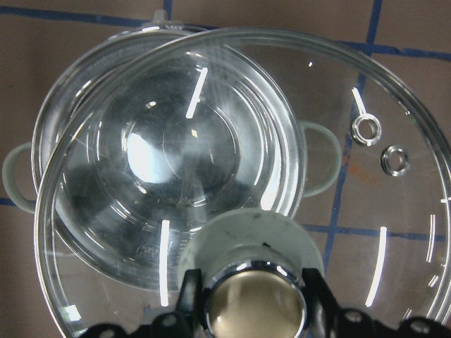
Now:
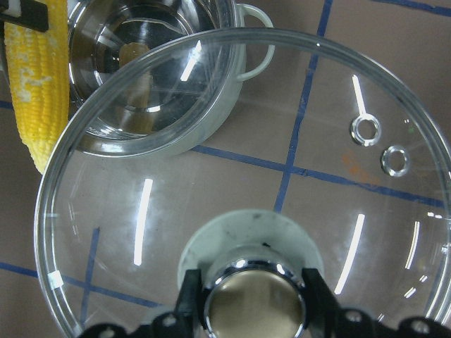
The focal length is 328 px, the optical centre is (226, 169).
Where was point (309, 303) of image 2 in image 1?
on the gripper
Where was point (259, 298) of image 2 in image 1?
moved
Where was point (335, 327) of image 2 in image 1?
on the gripper
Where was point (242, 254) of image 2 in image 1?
moved
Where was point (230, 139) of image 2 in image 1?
hidden
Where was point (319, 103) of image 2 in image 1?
[359, 165]
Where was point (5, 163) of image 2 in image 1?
hidden
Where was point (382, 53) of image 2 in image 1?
hidden
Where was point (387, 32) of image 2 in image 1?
[426, 88]
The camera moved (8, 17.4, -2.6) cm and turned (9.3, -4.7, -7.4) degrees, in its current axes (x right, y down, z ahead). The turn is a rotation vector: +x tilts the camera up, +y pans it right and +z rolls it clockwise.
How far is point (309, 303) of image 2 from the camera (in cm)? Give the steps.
Same point in image 1: it moves with the camera, so can't triangulate
Depth: about 13.9 cm
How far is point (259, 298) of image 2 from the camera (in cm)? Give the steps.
Same point in image 1: it moved, so can't triangulate
Depth: about 12.7 cm
